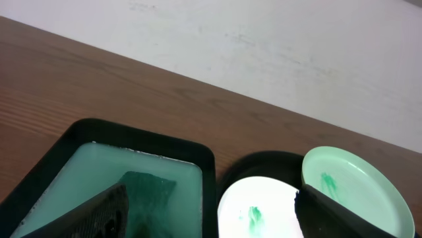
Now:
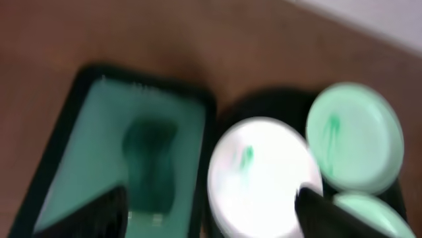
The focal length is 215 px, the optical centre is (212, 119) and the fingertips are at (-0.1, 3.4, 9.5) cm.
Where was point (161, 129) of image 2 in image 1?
[159, 180]
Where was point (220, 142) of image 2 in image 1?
[223, 199]
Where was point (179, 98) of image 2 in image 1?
[175, 162]
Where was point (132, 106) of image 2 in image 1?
[124, 165]
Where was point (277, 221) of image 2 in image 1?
out of view
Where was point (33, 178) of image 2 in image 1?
out of view
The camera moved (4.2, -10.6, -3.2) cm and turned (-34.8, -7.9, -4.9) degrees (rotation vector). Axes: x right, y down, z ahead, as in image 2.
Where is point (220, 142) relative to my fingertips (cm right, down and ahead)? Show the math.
In image 1: (223, 199)
Lens distortion: small
Corrected for the turn = (223, 199) rotated by (34.8, 7.9, 4.9) degrees = (252, 66)
Shift in y = 66 − 142 = -76 px
Pixels from centre = 66 − 119 = -53 px
Depth = (focal length × move down − pixels from centre × move ahead) ÷ shift = (215 × (-10.6) − (-53) × (-3.2)) ÷ (-76) = (-2279 − 169.6) ÷ (-76) = -2448.6 ÷ (-76) = 32.2 cm
Right of the camera = (x − centre x) × depth ÷ focal length = (220 − 212) × 32.2 ÷ 215 = 1.2 cm
Down from the camera = (y − centre y) × depth ÷ focal length = (142 − 119) × 32.2 ÷ 215 = 3.4 cm
Offset = (right, down, depth) − fingertips = (1.2, 3.4, 32.2) − (-0.1, 3.4, 9.5) = (1.3, 0.0, 22.7) cm
Would closing now pinch that exact spot? no
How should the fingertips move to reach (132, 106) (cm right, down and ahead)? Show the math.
In image 1: (124, 165)
Lens distortion: small
Corrected for the turn = (124, 165) rotated by (34.8, 7.9, 4.9) degrees = (155, 23)
Shift in y = 23 − 106 = -83 px
Pixels from centre = 23 − 119 = -96 px
Depth = (focal length × move down − pixels from centre × move ahead) ÷ shift = (215 × (-10.6) − (-96) × (-3.2)) ÷ (-83) = (-2279 − 307.2) ÷ (-83) = -2586.2 ÷ (-83) = 31.2 cm
Right of the camera = (x − centre x) × depth ÷ focal length = (132 − 212) × 31.2 ÷ 215 = -11.6 cm
Down from the camera = (y − centre y) × depth ÷ focal length = (106 − 119) × 31.2 ÷ 215 = -1.9 cm
Offset = (right, down, depth) − fingertips = (-11.6, -1.9, 31.2) − (-0.1, 3.4, 9.5) = (-11.5, -5.3, 21.7) cm
Would closing now pinch that exact spot? no
